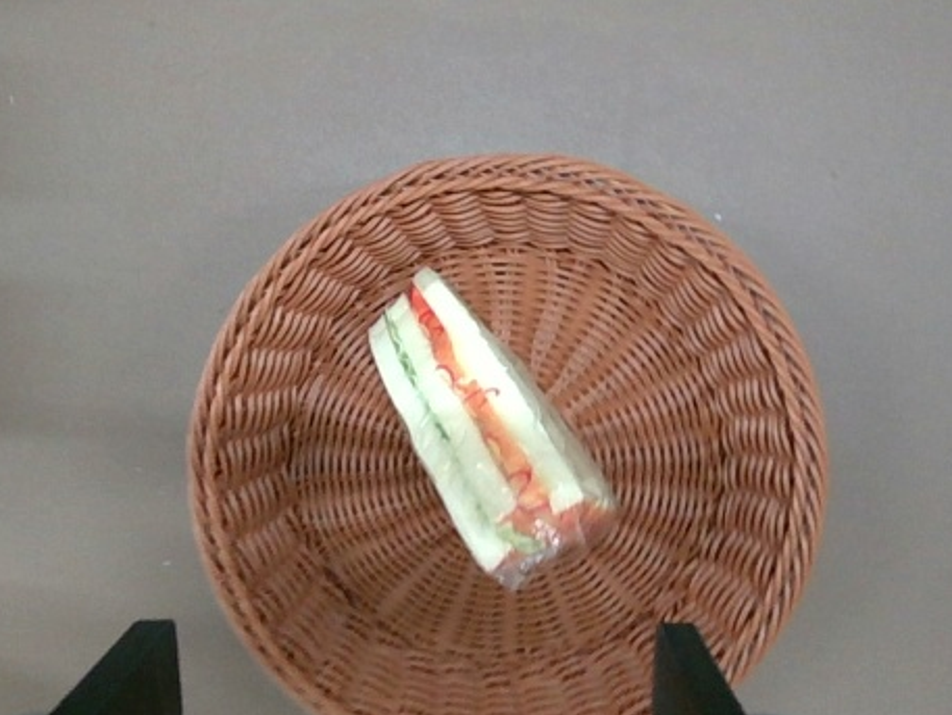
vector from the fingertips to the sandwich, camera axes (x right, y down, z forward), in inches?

(0.5, -1.3, 6.0)

